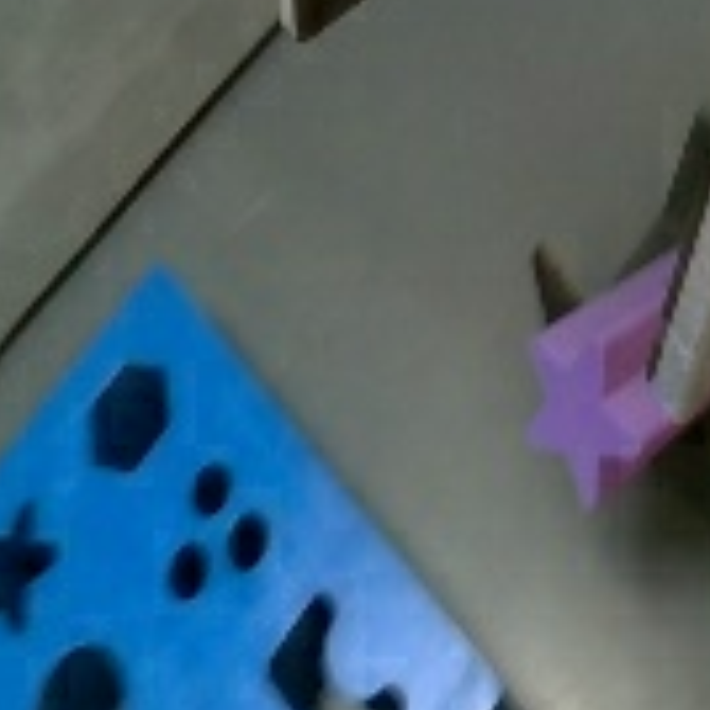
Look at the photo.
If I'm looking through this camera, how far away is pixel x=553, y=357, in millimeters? 249 millimeters
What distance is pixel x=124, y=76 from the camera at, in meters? 0.489 meters
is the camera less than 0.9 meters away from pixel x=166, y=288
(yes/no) yes
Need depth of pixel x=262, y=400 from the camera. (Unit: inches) 14.2 inches
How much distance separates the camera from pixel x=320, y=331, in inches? 16.7 inches
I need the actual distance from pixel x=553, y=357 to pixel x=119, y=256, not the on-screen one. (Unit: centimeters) 31.3 centimeters
